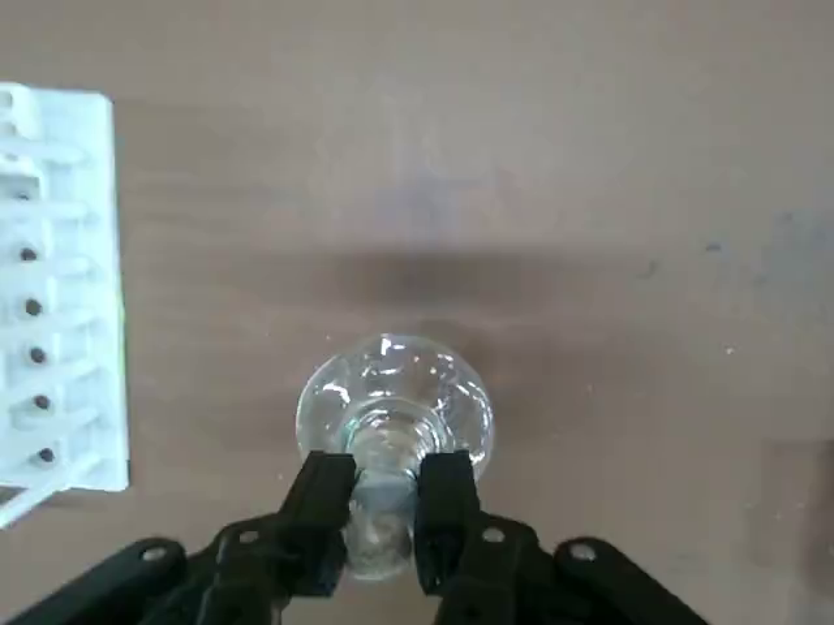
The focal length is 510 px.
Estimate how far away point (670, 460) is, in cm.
28.6
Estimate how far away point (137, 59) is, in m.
0.248
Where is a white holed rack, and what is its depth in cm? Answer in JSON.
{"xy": [61, 363], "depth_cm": 27.8}
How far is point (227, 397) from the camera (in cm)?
28.5
